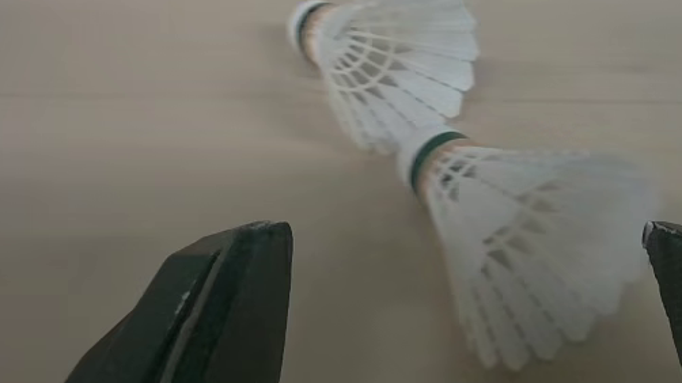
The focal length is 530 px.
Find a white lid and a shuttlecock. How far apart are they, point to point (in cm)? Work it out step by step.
White lid: at (423, 135), depth ~ 15.5 cm
Shuttlecock: at (393, 50), depth ~ 18.9 cm
Gap in the image plane ~ 3.5 cm
Depth gap = 18.9 - 15.5 = 3.4 cm
Straight-line distance = sqrt(gap in the image plane**2 + depth gap**2) = sqrt(3.5**2 + 3.4**2) = 4.9 cm
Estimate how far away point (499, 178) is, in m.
0.129
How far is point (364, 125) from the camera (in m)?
0.188
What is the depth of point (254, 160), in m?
0.175
